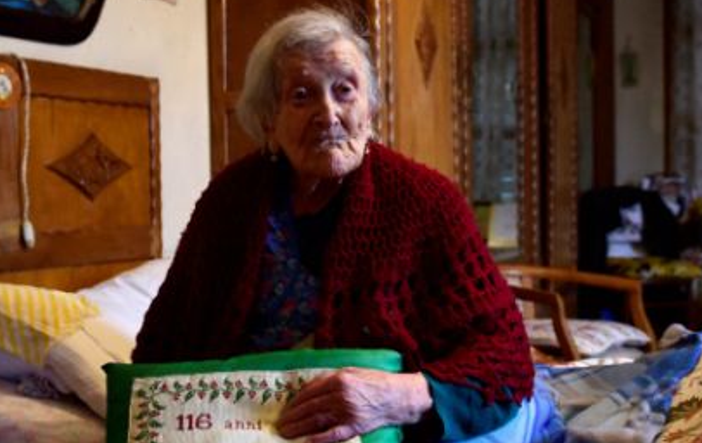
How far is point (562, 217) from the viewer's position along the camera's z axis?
4.47 metres

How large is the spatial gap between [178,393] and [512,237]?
9.86ft

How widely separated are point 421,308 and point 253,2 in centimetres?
181

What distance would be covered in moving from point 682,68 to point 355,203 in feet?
15.4

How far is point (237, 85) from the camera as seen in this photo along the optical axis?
2897mm

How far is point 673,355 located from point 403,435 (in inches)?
31.8

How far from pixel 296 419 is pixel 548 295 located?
1653 mm

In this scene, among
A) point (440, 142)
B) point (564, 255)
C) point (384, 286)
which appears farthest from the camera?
point (564, 255)

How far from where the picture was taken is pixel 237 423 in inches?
42.9

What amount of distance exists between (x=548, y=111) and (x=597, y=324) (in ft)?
4.86

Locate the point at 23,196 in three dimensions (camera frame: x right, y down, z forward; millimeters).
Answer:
(-930, -71, 2186)

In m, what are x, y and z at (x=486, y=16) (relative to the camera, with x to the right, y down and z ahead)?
(0.60, -0.91, 3.65)

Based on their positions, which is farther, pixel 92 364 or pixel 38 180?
pixel 38 180

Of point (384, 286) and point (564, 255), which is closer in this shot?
point (384, 286)

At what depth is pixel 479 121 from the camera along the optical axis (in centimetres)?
362

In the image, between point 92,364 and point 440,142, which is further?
point 440,142

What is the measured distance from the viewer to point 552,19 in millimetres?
4269

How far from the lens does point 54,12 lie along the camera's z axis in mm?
2300

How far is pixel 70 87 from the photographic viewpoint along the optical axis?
2.32m

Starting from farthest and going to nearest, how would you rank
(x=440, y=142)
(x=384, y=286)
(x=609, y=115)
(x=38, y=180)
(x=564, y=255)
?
(x=609, y=115)
(x=564, y=255)
(x=440, y=142)
(x=38, y=180)
(x=384, y=286)

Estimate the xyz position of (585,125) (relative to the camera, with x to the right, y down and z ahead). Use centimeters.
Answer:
(139, -58, 502)

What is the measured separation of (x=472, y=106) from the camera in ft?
11.6

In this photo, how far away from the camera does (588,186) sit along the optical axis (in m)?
5.11
